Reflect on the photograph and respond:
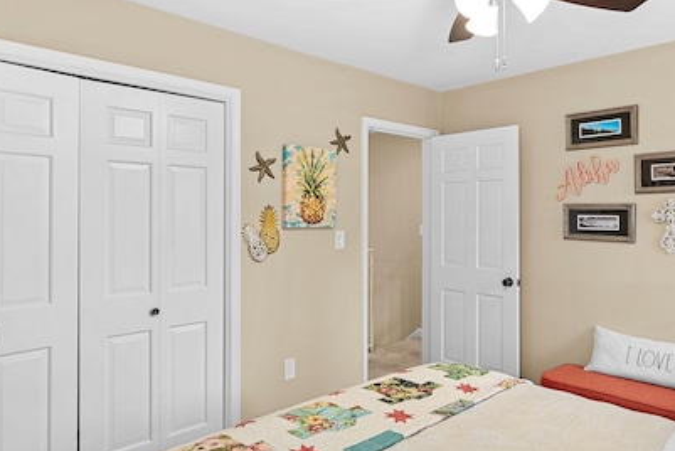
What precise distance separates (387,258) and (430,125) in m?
2.03

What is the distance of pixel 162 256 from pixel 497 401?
179 cm

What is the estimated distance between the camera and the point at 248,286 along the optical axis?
3.21 meters

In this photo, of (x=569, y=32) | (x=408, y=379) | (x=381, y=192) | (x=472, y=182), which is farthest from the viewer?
(x=381, y=192)

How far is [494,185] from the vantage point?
12.6 feet

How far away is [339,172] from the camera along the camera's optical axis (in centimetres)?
370

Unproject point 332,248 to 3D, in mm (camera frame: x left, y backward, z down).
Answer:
(29, -3668, 153)

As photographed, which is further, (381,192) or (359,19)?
(381,192)

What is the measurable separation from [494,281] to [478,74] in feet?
4.93

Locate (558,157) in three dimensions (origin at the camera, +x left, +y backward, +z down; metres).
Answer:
(-1.52, -3.66, -0.47)

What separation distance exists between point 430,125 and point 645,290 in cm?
198

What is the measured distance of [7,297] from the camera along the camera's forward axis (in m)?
2.37

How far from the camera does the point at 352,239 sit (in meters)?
3.80

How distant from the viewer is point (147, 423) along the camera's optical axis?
2.81m

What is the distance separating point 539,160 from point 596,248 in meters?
0.72

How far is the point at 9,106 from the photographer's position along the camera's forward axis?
2358 millimetres

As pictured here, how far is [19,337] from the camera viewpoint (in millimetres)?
2395

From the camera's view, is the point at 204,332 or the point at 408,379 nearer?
the point at 408,379

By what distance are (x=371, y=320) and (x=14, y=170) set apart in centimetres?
394

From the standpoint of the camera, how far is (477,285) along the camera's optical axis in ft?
12.9

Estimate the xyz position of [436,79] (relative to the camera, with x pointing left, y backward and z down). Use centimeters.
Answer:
(-75, -406, -110)

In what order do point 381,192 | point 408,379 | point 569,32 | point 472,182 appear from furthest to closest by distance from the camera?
point 381,192 → point 472,182 → point 569,32 → point 408,379

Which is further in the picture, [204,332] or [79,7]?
[204,332]
